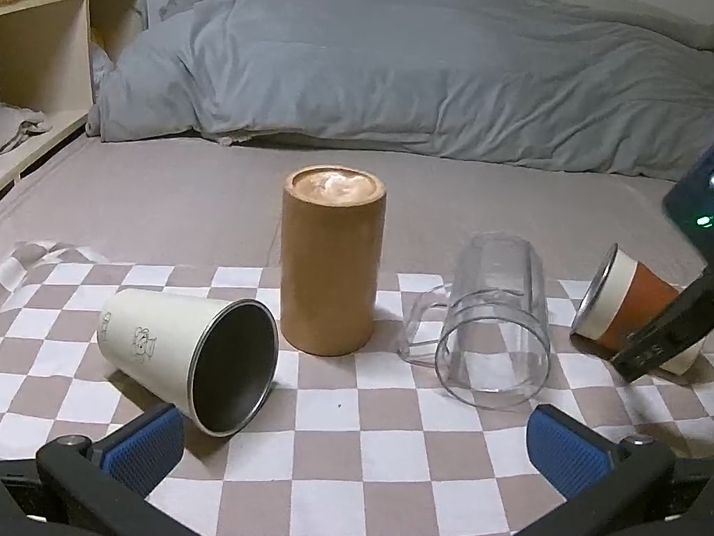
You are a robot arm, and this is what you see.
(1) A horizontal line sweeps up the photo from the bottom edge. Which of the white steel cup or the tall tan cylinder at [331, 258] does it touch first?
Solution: the white steel cup
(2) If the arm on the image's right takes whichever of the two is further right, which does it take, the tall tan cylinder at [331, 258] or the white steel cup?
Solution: the tall tan cylinder
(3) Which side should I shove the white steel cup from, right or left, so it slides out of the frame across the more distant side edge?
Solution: left
